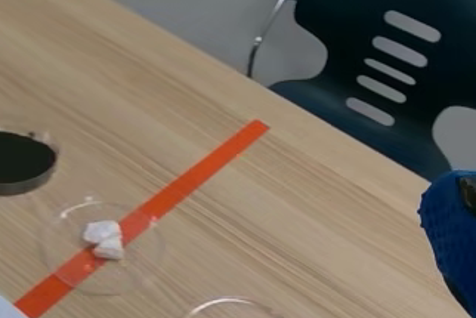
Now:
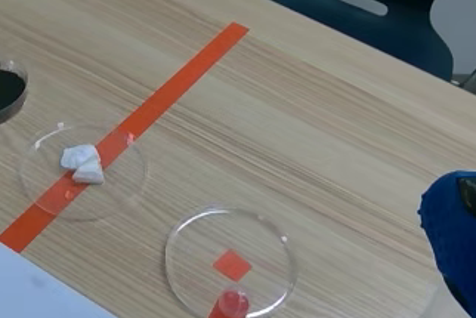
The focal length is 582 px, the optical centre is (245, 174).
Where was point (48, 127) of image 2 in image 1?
[74, 200]
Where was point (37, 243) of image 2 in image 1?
[53, 313]
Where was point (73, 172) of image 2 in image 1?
[94, 246]
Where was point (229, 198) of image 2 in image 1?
[242, 288]
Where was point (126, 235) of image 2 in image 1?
[140, 314]
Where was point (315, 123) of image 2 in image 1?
[328, 223]
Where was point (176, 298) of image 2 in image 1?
out of view
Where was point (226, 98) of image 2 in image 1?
[245, 190]
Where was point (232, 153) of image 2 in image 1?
[248, 244]
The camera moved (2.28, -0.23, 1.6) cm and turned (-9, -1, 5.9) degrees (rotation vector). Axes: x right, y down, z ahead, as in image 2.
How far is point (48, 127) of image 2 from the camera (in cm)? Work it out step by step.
In image 1: (74, 200)
Lens distortion: small
Without the rotation = (74, 200) rotated by (9, 1, -5.9) degrees = (83, 126)
Disparity in x = 83 − 48 = 35 px
Pixels from centre = 83 − 245 = -162 px
Depth = (focal length × move right − pixels from centre × move ahead) / disparity = (582 × 2.28 − (-162) × 1.6) / 35 = (1326.96 − (-259.2)) / 35 = 1586.16 / 35 = 45.3 cm
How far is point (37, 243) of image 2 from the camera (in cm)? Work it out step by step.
In image 1: (53, 313)
Lens distortion: small
Without the rotation = (53, 313) rotated by (9, 1, -5.9) degrees = (79, 236)
Disparity in x = 79 − 37 = 42 px
Pixels from centre = 79 − 245 = -166 px
Depth = (focal length × move right − pixels from centre × move ahead) / disparity = (582 × 2.28 − (-166) × 1.6) / 42 = (1326.96 − (-265.6)) / 42 = 1592.56 / 42 = 37.9 cm
